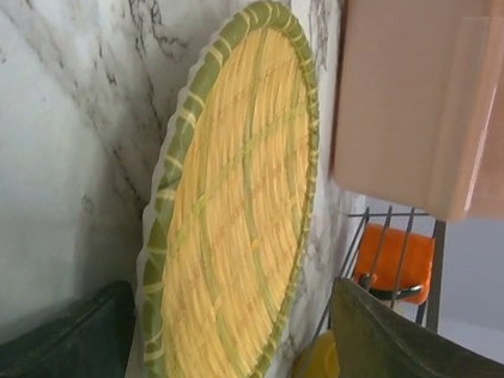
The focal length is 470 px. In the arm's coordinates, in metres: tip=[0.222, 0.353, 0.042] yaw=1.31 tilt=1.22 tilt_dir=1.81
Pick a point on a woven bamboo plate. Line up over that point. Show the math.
Woven bamboo plate: at (226, 218)
Going straight down, the gripper lands at: (175, 278)
Offset right in the image: about 0.054 m
Offset up in the image: about 0.001 m
Image right, in the arm's axes = (cos(yaw), sin(yaw)) = (cos(1.31), sin(1.31)) = (0.258, 0.966)
Image up, in the arm's axes = (-sin(yaw), cos(yaw)) = (-0.966, 0.258)
Move = offset right * image right + offset up * image up = 0.054 * (0.258, 0.966) + 0.001 * (-0.966, 0.258) = (0.013, 0.052) m
Goal = tip + move = (0.222, 0.353) + (0.013, 0.052) = (0.235, 0.405) m
Distance to move = sqrt(0.013^2 + 0.052^2) = 0.054 m
Lined up before the move (within 0.02 m)? 0.054 >= 0.02, so no
